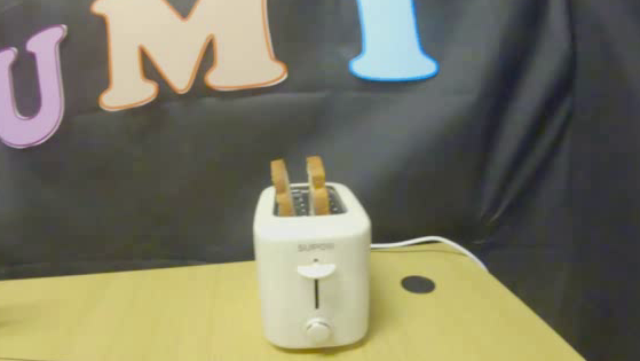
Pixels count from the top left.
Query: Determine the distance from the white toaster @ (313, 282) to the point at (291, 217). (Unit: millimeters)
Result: 100
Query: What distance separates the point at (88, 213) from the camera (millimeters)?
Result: 644
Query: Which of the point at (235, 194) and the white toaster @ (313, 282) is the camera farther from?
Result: point at (235, 194)
